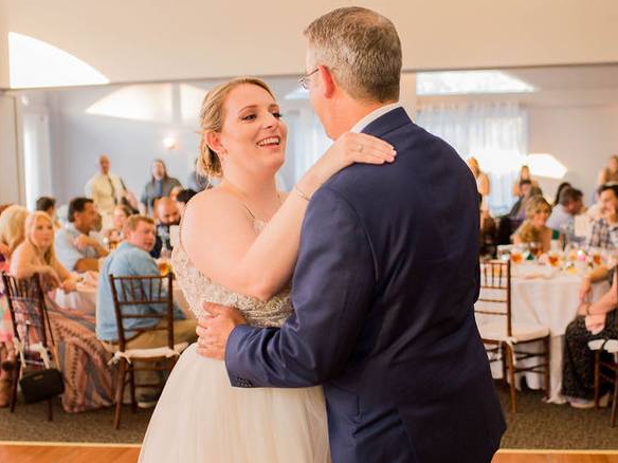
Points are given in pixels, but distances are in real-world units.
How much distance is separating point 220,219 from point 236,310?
0.20 meters

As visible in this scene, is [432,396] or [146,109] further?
[146,109]

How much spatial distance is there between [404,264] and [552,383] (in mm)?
4638

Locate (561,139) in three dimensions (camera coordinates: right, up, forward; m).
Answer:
(4.31, 1.58, 15.93)

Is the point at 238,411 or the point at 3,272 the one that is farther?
the point at 3,272

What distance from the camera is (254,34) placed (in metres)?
10.3

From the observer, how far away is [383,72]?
177 centimetres

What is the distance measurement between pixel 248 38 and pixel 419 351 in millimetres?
8894

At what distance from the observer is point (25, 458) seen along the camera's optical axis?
479 cm

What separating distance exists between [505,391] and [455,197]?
4.70 m

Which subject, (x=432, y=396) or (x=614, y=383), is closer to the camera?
(x=432, y=396)

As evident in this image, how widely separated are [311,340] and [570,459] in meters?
3.25

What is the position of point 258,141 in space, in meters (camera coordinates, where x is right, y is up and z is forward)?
(-0.12, 0.21, 2.18)

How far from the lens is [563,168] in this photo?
1595 centimetres

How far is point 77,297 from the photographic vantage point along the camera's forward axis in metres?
6.39

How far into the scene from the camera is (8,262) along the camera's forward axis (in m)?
6.38

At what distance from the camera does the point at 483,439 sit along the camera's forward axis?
187cm

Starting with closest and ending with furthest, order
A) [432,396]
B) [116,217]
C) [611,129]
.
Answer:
[432,396]
[116,217]
[611,129]

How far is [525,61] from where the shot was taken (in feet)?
32.3

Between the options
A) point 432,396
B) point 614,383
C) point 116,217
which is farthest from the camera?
point 116,217

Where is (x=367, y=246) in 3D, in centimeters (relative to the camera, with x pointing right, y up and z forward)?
(11, -3, 167)

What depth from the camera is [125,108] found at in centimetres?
1755

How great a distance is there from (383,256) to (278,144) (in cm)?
61
